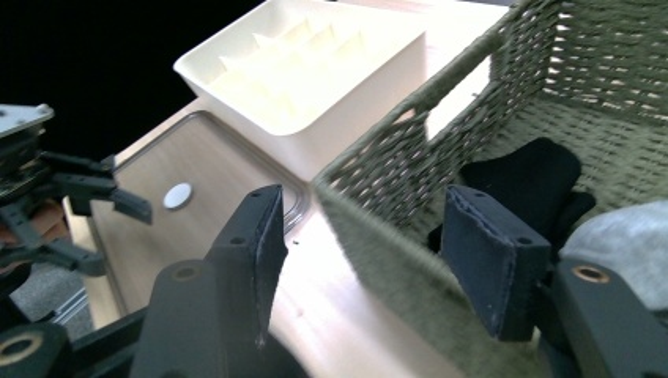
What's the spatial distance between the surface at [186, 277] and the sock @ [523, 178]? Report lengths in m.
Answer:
I'd say 0.26 m.
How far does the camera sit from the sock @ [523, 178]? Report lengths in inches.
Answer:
10 in, roughly.
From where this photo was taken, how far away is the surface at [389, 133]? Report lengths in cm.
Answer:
Estimated at 20 cm.
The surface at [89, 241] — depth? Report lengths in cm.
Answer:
The depth is 40 cm.
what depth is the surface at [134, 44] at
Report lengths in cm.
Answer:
Approximately 108 cm.
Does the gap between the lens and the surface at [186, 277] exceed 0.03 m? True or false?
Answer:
true
